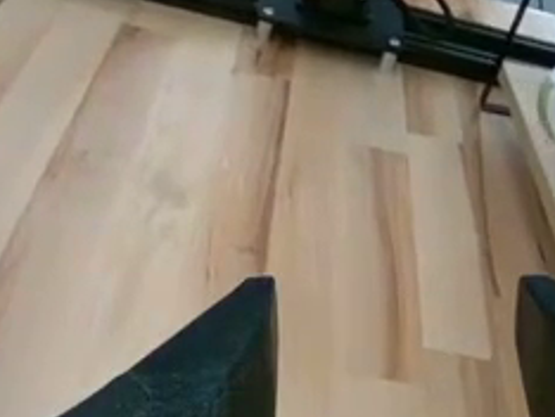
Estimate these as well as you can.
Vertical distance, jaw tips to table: 24.7 cm
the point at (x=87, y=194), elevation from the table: 0.0 cm
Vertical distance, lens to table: 32.5 cm
